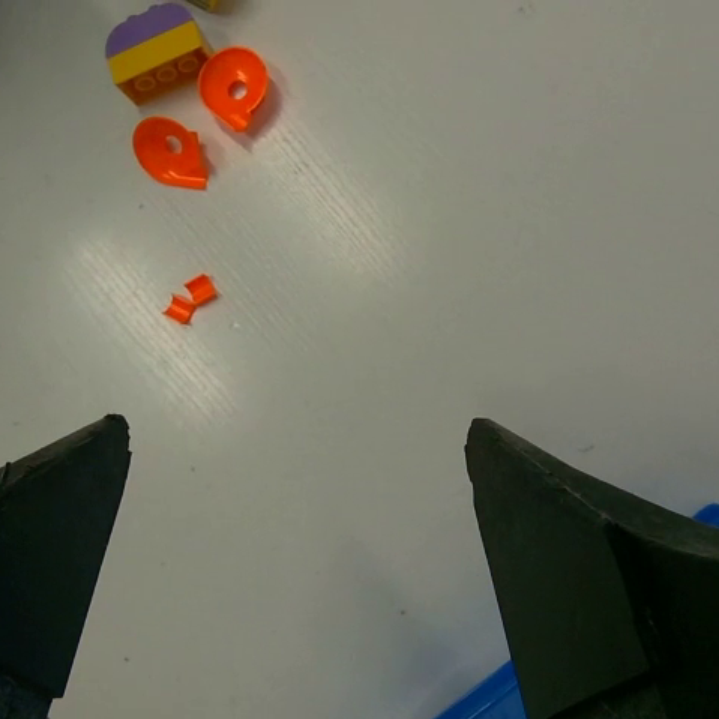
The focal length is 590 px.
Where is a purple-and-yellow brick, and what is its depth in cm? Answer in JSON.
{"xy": [156, 51], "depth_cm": 37.7}
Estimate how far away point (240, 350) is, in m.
0.39
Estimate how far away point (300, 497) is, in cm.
38.2
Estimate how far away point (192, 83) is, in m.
0.40
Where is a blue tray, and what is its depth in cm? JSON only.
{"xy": [493, 698], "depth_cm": 33.5}
